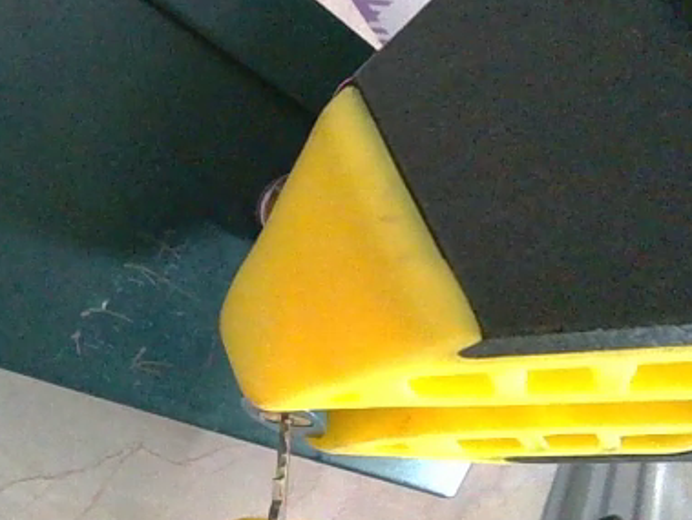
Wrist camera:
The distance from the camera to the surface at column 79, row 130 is 95 mm.
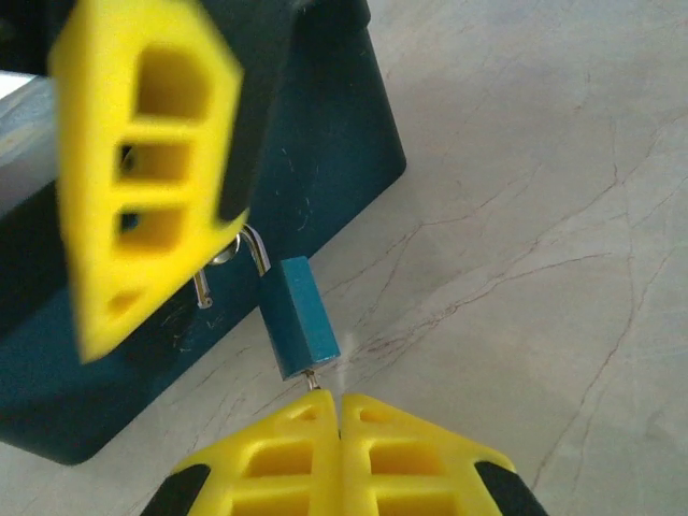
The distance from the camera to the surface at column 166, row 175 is 66 mm.
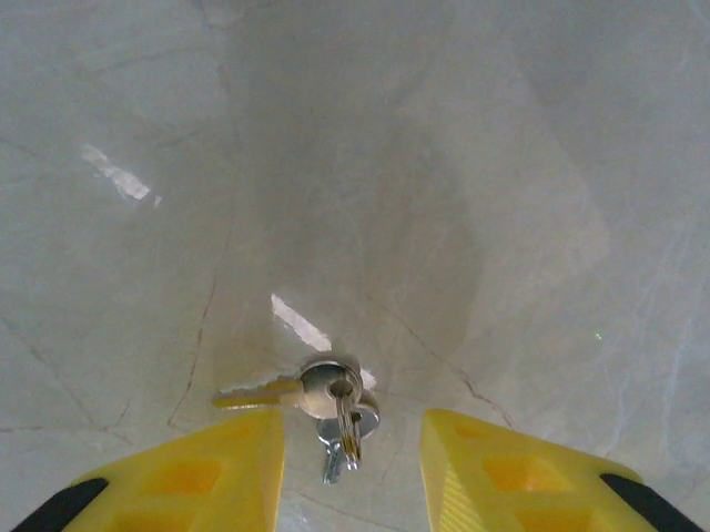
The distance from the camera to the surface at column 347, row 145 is 66 mm.
